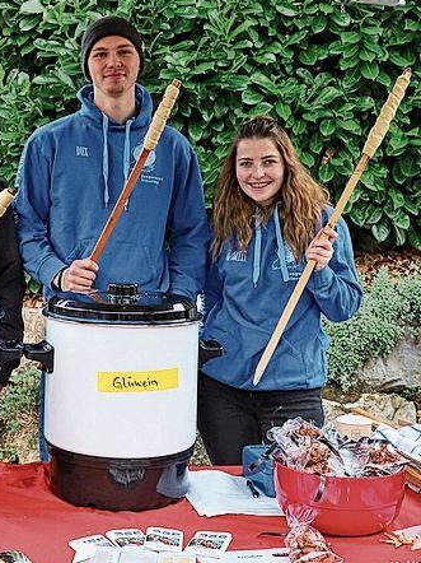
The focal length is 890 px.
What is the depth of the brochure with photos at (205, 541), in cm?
169.5
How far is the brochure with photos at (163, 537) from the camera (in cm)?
171.0
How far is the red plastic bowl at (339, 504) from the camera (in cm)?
172.6
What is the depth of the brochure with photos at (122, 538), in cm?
170.8
